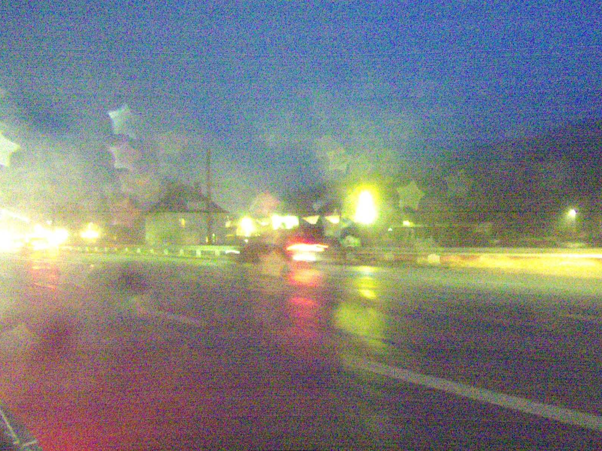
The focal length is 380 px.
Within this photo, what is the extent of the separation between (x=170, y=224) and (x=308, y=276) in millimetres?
66726

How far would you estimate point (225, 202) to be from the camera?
40.2 m

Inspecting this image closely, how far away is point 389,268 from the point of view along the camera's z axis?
14.9m

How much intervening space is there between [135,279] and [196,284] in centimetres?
309

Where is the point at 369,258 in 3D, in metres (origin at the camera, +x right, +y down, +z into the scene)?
(3.88, 1.81, 21.28)

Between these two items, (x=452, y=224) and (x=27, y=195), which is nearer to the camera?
(x=27, y=195)

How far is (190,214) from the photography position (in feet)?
251

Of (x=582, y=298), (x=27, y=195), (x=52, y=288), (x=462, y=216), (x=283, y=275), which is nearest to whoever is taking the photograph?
(x=582, y=298)

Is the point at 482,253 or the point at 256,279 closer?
the point at 256,279

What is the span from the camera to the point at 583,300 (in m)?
7.43

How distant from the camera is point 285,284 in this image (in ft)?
34.9

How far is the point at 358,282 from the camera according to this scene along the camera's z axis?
10.9 meters

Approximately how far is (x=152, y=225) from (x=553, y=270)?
254ft

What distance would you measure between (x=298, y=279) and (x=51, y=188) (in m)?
62.2

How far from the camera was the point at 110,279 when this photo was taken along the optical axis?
12661 mm

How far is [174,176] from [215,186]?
37086mm

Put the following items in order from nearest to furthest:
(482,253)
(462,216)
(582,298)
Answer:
(582,298)
(482,253)
(462,216)

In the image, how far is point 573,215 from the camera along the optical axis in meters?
75.5

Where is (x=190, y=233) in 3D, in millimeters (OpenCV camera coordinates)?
(-21898, 1539, 74333)

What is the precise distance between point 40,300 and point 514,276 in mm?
12805

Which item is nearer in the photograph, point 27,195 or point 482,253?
point 482,253

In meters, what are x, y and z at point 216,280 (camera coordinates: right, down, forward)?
(-2.64, 1.70, 11.79)

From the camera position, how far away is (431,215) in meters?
55.7
